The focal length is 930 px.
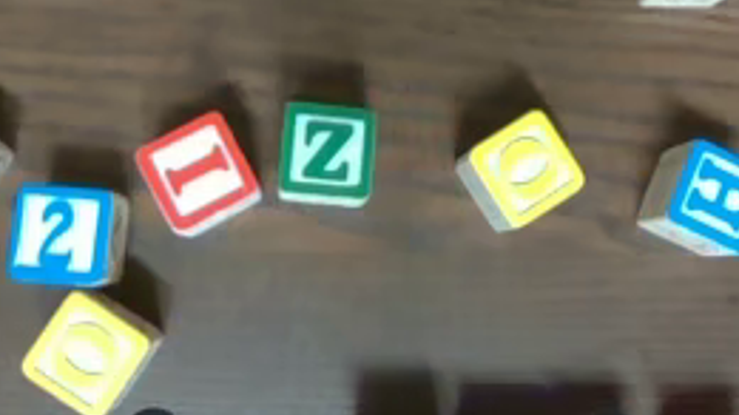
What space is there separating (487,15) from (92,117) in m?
0.147

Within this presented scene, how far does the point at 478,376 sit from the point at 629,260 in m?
0.068

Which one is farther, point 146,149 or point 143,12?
point 143,12

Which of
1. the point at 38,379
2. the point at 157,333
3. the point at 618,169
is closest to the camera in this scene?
the point at 38,379

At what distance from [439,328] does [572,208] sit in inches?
2.53

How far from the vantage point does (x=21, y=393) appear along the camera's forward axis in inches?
12.40

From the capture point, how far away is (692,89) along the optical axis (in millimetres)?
339

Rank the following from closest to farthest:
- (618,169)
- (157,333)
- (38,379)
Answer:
1. (38,379)
2. (157,333)
3. (618,169)

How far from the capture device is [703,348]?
0.333 meters

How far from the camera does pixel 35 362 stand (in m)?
0.287

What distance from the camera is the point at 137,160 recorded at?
29.3 centimetres

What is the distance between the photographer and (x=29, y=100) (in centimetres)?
32.1

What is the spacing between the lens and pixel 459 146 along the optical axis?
0.332 metres

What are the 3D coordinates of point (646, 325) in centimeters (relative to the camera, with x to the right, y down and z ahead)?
(9.9, 4.2, 33.2)

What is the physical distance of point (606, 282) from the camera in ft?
1.091

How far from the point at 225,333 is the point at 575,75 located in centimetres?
15.6

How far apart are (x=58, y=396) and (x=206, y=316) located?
0.184ft

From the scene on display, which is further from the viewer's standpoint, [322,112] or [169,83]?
[169,83]

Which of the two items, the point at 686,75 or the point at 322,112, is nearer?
the point at 322,112

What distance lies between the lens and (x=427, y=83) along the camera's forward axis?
0.332 metres

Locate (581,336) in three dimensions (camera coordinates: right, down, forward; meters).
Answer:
(0.075, 0.045, 0.330)

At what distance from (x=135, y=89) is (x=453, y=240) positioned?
0.408 ft

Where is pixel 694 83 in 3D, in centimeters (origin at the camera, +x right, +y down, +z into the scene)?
(12.1, -4.6, 34.0)
